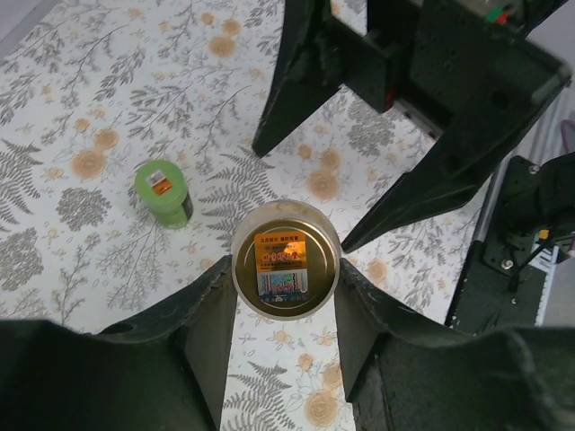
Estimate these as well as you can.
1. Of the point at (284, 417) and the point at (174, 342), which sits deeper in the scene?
The point at (284, 417)
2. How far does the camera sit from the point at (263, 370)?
425 millimetres
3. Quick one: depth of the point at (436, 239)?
511 millimetres
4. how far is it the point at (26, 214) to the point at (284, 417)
400 millimetres
